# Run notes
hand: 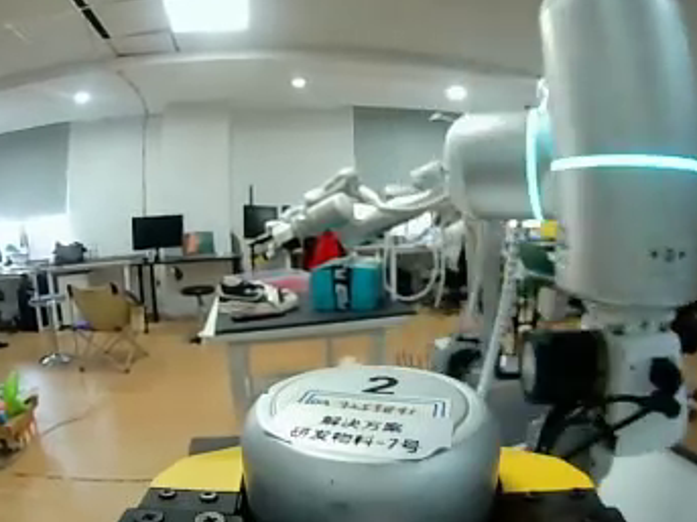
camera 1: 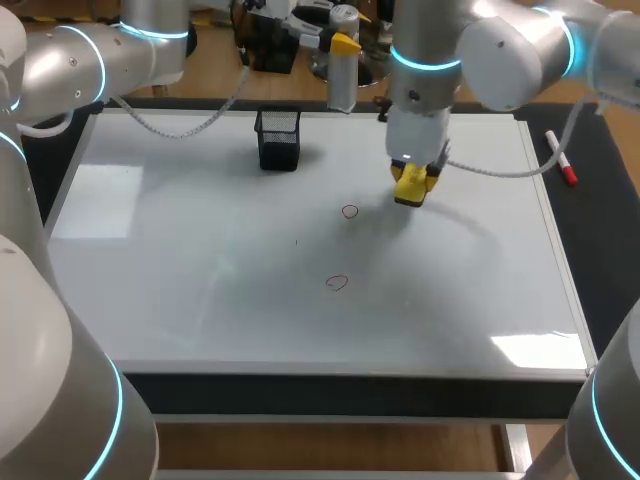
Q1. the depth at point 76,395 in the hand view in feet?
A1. roughly 8.2 feet

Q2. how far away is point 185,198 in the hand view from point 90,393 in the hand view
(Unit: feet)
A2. roughly 8.6 feet

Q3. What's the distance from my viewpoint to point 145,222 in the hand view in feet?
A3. roughly 14.1 feet

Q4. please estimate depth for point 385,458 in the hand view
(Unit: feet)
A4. roughly 0.2 feet

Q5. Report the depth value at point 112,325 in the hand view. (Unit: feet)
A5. roughly 9.7 feet

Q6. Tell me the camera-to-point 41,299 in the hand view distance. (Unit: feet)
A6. roughly 10.2 feet

